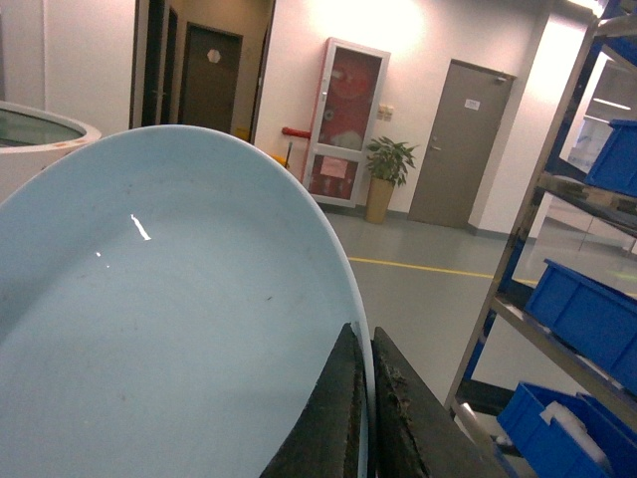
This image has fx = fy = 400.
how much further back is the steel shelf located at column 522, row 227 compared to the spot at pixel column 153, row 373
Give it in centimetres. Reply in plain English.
The steel shelf located at column 522, row 227 is farther by 112.4 centimetres.
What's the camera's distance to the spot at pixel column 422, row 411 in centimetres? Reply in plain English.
7.0 centimetres, roughly.
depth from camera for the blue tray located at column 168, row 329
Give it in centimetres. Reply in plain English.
The blue tray located at column 168, row 329 sits about 13.1 centimetres away.
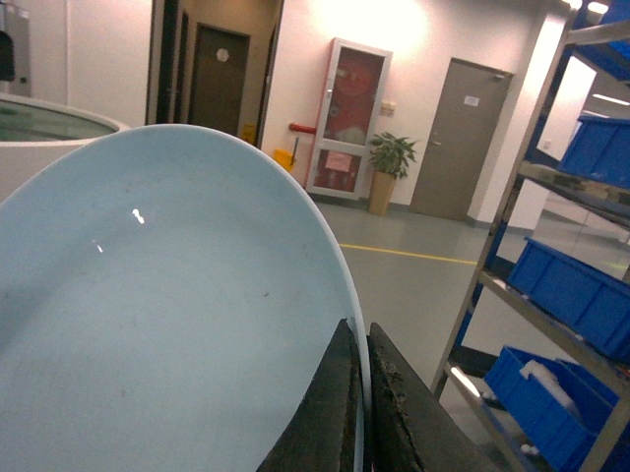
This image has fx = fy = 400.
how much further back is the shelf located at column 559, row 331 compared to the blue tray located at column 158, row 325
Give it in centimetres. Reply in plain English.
The shelf located at column 559, row 331 is farther by 99.2 centimetres.
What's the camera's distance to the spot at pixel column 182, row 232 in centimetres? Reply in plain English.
14.5 centimetres, roughly.
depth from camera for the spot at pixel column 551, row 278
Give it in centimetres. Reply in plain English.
The spot at pixel column 551, row 278 sits about 126.0 centimetres away.
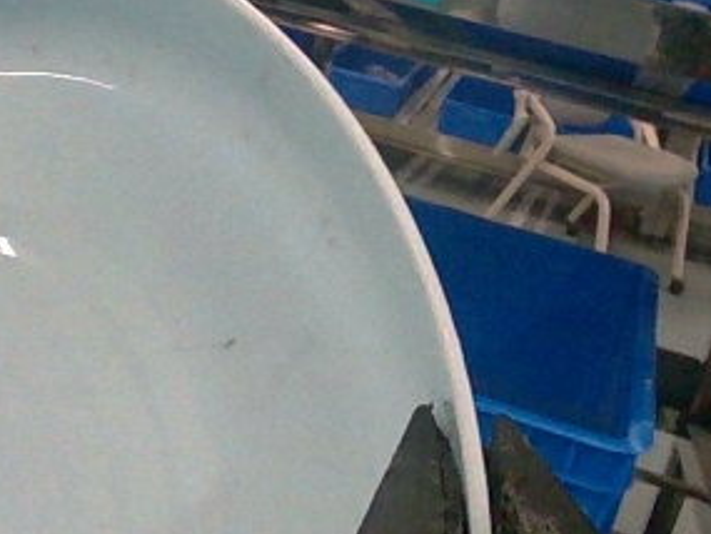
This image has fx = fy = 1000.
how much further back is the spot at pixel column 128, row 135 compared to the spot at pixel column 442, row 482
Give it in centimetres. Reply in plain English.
The spot at pixel column 128, row 135 is farther by 4.8 centimetres.
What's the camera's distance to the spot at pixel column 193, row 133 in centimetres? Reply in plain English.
12.6 centimetres, roughly.
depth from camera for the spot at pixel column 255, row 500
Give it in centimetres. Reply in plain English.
The spot at pixel column 255, row 500 sits about 11.3 centimetres away.
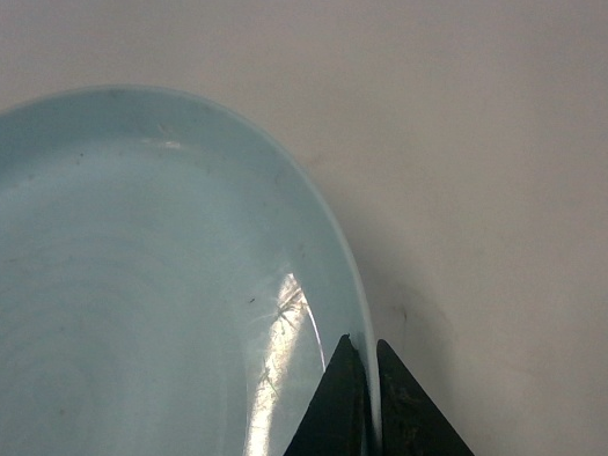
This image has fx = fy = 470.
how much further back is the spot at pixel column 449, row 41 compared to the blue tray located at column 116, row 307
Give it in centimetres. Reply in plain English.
The spot at pixel column 449, row 41 is farther by 5.0 centimetres.
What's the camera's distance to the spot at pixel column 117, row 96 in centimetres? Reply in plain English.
14.2 centimetres, roughly.
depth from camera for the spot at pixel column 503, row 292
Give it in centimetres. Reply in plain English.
The spot at pixel column 503, row 292 sits about 13.4 centimetres away.
